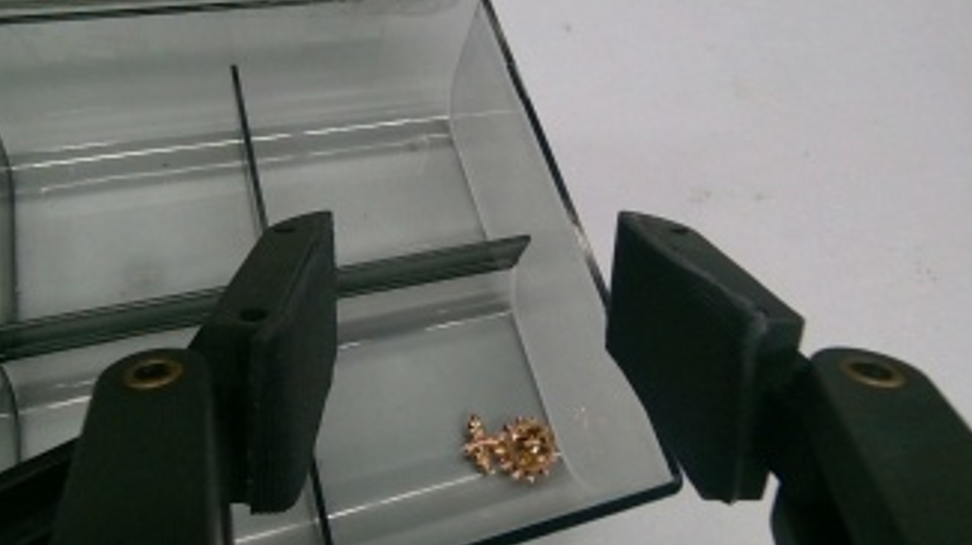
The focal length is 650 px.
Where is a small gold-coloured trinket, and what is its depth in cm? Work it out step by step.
Position in the image: (514, 448)
Endpoints: (466, 449), (556, 449)
Size in pixels = 556 - 466 = 90 px
True size ≈ 2.2 cm
Depth = focal length × true size / size in pixels = 650 × 2.2 / 90 = 15.9 cm
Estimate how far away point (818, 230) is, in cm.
20.1
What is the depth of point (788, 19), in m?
0.24
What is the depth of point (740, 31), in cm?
23.4
